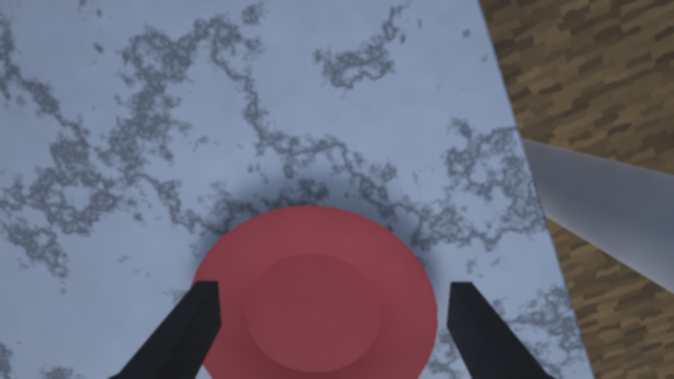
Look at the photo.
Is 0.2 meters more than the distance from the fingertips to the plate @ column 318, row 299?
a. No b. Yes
b.
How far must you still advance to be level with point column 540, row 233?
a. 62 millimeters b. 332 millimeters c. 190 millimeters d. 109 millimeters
d.
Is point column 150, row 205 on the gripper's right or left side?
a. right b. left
b.
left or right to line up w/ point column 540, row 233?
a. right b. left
a.
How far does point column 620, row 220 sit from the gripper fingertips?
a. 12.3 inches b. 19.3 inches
a.
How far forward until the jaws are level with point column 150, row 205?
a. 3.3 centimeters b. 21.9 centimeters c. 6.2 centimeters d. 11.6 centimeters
d.
